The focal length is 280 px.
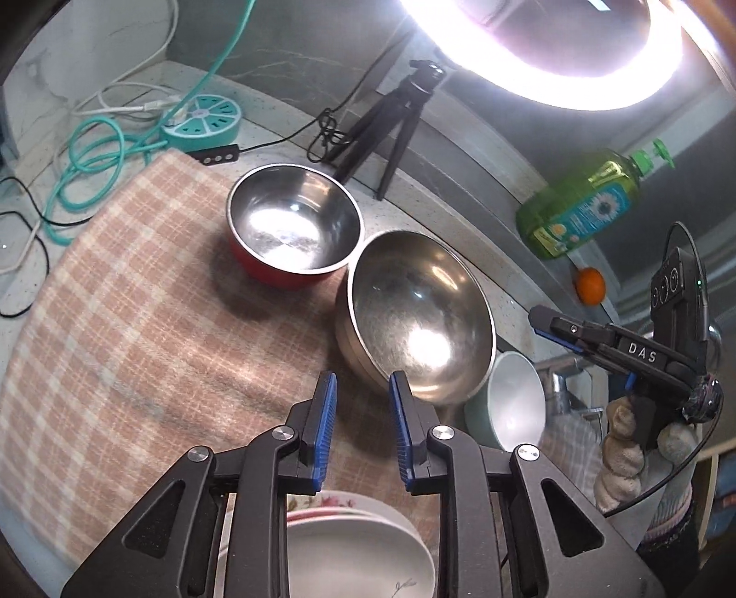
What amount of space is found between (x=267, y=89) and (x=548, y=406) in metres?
0.604

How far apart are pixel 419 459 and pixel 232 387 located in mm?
161

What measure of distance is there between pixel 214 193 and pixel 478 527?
0.988ft

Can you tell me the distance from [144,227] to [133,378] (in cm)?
13.2

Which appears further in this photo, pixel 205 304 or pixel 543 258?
pixel 543 258

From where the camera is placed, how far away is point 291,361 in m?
0.216

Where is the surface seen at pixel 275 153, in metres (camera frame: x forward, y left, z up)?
(0.331, 0.118, 0.206)

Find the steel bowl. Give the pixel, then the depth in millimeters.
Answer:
(418, 317), 247 millimeters

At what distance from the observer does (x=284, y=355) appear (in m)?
0.215

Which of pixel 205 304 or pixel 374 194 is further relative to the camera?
pixel 374 194

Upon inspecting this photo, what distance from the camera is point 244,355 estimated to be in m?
0.200

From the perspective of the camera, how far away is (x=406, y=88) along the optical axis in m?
0.206

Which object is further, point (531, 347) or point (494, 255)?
point (531, 347)

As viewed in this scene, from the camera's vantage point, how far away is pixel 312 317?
0.239m

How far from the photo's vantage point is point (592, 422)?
1.379 feet

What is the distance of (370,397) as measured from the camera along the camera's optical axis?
0.236 meters

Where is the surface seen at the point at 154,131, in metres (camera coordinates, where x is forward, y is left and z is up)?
(0.219, 0.248, 0.207)

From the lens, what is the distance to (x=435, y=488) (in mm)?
65
